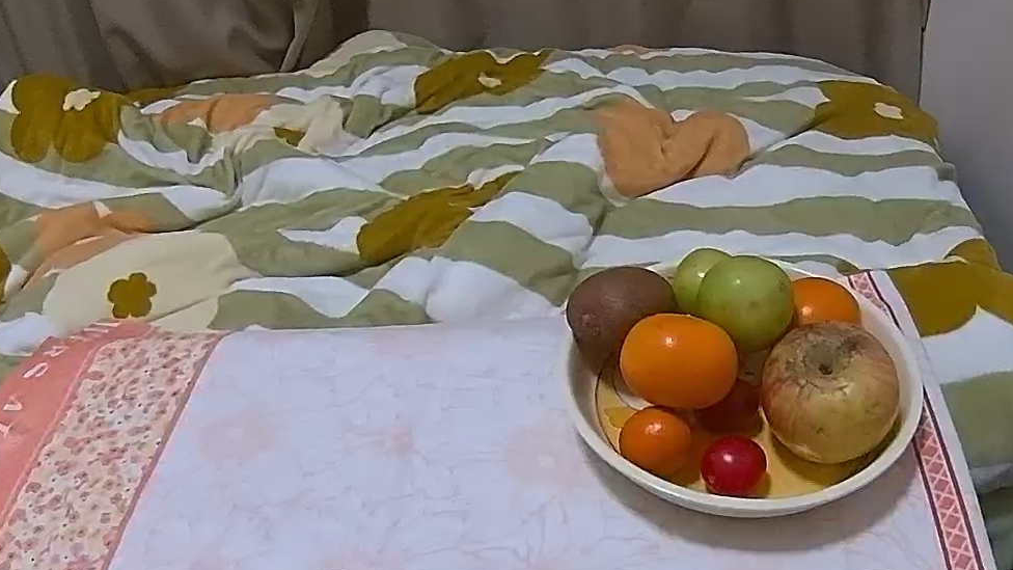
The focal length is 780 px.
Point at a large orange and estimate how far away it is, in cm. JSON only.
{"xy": [677, 360], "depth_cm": 37.4}
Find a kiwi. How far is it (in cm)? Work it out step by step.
Location: (618, 314)
Opposite edges: (574, 339), (655, 273)
Span in pixels = sqrt((655 - 574)**2 + (339 - 273)**2) = 104 px
True span ~ 5.8 cm
Distance = focal length * true span / span in pixels = 780 * 5.8 / 104 = 43.5 cm
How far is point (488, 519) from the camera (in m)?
0.39
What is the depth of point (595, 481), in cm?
40.6
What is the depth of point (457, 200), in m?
0.93
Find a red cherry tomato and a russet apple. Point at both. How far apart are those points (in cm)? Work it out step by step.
Red cherry tomato: pixel (734, 466), depth ~ 37.2 cm
Russet apple: pixel (830, 391), depth ~ 36.0 cm
Difference across the image ~ 5.8 cm
Depth difference = 37.2 - 36.0 = 1.2 cm
Distance = sqrt(difference across the image**2 + depth difference**2) = sqrt(5.8**2 + 1.2**2) = 5.9 cm
